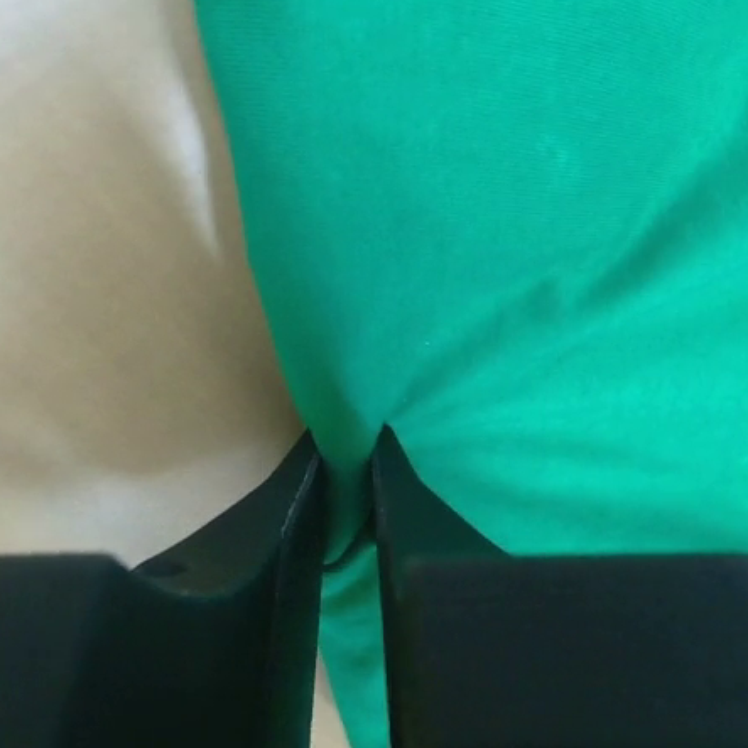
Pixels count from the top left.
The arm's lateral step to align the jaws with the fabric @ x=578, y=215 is 5.5 centimeters to the right.
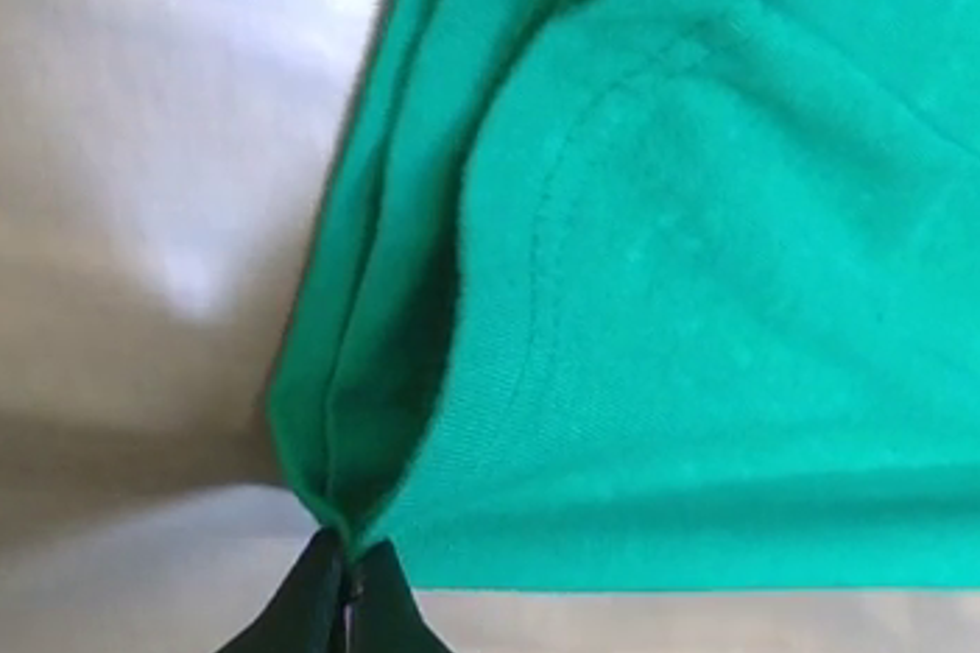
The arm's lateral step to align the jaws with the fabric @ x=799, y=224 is 7.5 centimeters to the right.
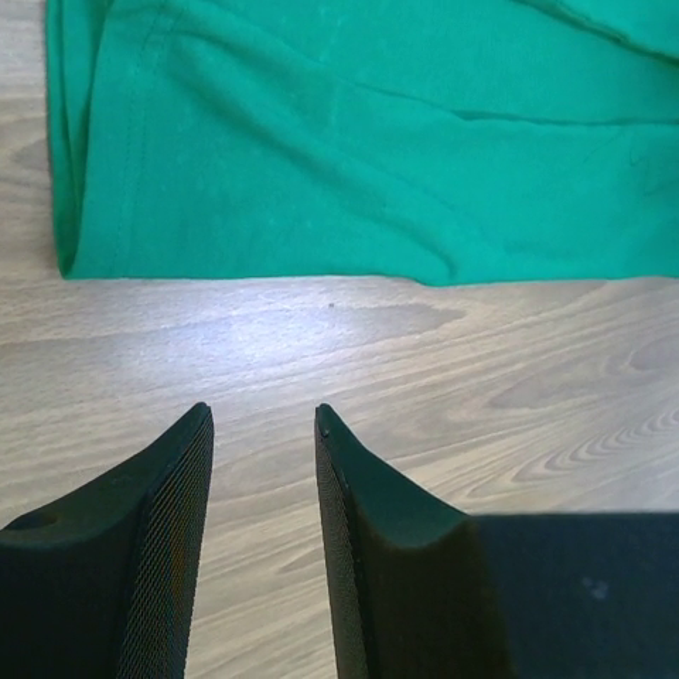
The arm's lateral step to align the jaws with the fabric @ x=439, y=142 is 8.0 centimeters to the right.
